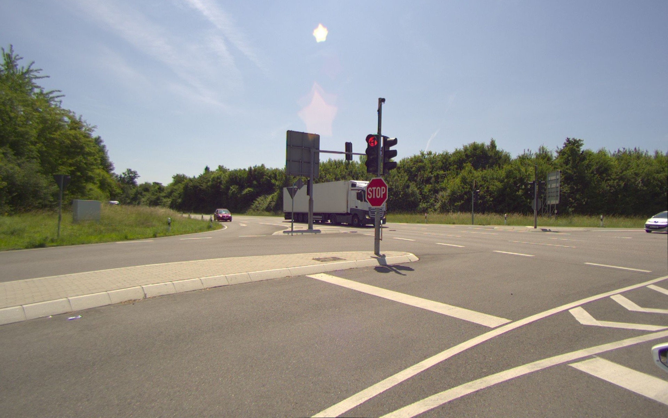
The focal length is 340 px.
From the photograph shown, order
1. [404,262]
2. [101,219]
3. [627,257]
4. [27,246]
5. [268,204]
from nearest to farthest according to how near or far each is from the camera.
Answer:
[404,262] → [627,257] → [27,246] → [101,219] → [268,204]

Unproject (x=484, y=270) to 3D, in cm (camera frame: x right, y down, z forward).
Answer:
(365, 140, 847)

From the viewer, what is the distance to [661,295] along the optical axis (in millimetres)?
6234

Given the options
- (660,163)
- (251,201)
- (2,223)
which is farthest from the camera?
(251,201)

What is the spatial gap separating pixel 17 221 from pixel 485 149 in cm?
5892

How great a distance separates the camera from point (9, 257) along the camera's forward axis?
9719 millimetres

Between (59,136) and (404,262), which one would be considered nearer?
(404,262)

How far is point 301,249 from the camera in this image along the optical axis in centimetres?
1224

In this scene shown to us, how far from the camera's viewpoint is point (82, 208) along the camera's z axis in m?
18.7

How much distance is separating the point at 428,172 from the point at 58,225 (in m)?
50.2

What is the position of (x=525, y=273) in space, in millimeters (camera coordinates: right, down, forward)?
(4489, 1415, 8152)

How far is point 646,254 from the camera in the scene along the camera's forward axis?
37.4 feet

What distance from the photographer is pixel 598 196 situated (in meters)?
44.8

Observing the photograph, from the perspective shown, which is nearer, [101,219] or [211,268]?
[211,268]

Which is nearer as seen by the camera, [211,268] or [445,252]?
[211,268]

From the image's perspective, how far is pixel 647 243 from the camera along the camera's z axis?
14.8m

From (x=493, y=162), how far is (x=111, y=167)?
6583 centimetres

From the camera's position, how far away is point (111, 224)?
1898 cm

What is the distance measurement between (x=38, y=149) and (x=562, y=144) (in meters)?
61.6

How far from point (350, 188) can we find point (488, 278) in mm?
23396

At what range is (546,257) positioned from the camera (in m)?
10.8

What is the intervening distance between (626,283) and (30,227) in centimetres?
2128

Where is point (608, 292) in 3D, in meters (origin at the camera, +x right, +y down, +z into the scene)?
(4.97, 1.42, 6.26)
